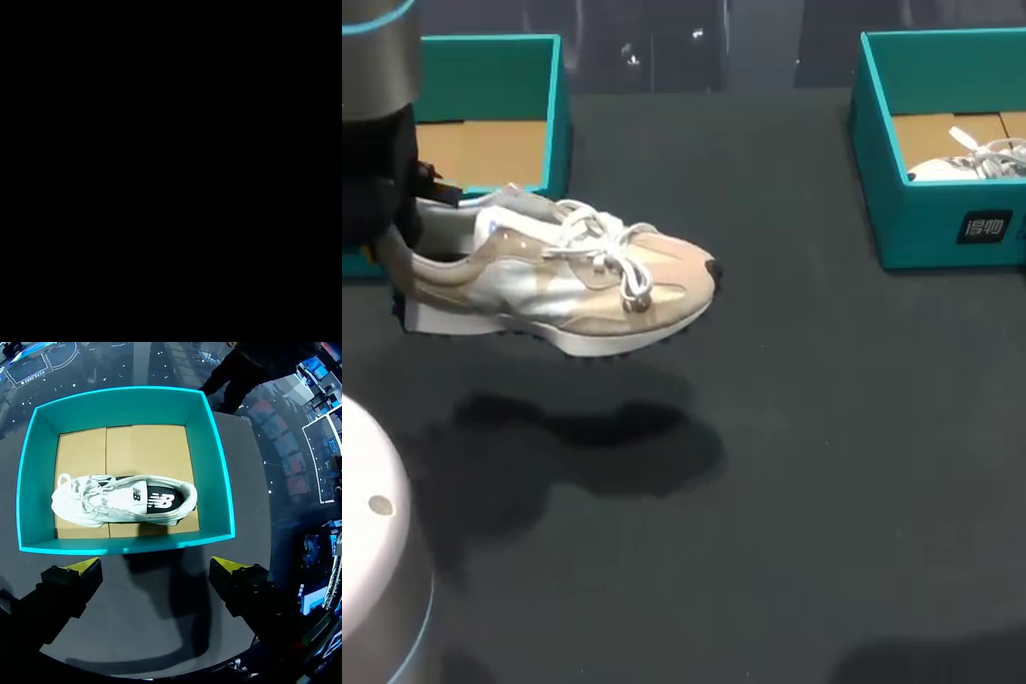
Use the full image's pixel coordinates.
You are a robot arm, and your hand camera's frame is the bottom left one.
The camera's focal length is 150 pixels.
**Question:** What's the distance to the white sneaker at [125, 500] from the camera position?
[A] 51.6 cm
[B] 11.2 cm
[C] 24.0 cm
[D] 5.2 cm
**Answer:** C

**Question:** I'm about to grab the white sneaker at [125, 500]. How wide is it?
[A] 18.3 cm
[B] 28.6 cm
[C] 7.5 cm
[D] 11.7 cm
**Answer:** C

